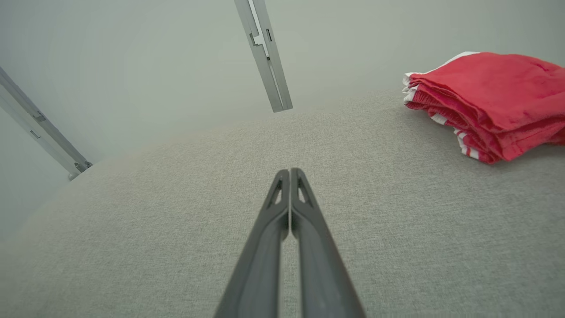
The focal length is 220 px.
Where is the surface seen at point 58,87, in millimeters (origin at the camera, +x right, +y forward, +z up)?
(-883, 819, 279)

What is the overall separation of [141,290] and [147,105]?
800mm

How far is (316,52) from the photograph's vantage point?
671mm

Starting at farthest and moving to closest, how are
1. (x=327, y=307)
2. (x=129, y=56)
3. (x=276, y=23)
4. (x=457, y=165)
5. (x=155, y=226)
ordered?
1. (x=129, y=56)
2. (x=276, y=23)
3. (x=155, y=226)
4. (x=457, y=165)
5. (x=327, y=307)

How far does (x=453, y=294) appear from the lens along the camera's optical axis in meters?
0.148

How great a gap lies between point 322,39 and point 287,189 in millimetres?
676

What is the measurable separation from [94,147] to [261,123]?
0.998 metres

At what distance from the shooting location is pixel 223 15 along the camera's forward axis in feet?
2.072

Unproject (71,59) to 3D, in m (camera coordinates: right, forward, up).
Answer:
(-0.756, 0.749, 0.355)

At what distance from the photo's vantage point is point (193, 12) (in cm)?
63.4

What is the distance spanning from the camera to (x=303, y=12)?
24.05 inches

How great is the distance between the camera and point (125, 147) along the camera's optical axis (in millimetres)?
972

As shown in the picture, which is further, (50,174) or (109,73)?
(50,174)

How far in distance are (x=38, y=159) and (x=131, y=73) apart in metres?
0.544

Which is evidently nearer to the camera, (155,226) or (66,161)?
(155,226)

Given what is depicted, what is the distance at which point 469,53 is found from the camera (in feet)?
0.913

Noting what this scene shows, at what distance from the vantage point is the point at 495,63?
0.242m

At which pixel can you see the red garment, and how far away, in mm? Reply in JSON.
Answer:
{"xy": [485, 88], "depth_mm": 215}
